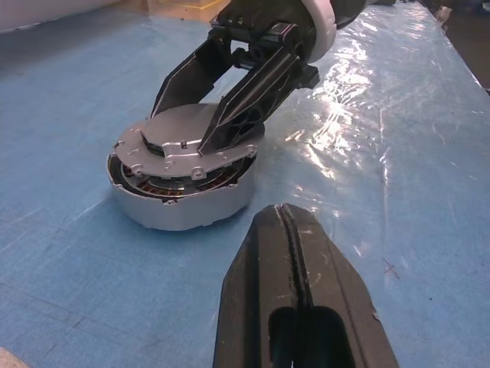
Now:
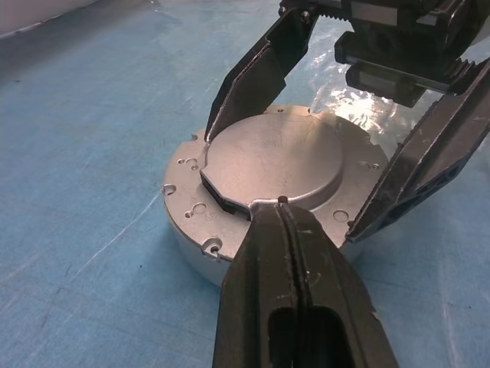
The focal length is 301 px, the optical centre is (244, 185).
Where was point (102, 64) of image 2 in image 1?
[96, 67]
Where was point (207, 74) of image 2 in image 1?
hidden
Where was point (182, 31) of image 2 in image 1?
[168, 46]
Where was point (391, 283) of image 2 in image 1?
hidden
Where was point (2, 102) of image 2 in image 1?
[3, 90]
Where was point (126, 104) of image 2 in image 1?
[116, 103]
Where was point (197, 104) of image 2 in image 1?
hidden
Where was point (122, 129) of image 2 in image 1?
[112, 122]
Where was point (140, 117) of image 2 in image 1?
[127, 114]
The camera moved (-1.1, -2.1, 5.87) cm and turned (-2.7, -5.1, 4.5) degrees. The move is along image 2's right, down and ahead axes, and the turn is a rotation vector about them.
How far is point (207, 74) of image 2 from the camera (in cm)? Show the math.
Same point in image 1: hidden, so can't triangulate
Estimated depth ≈ 28.1 cm
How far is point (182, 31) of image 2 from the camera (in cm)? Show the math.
Same point in image 1: (168, 46)
Lens distortion: small
With the camera's turn undone = (168, 46) rotated by (2.7, 5.1, -4.5) degrees = (183, 37)
Parallax in y = 37 − 31 = 6 px, too small to triangulate
Estimated depth ≈ 37.9 cm
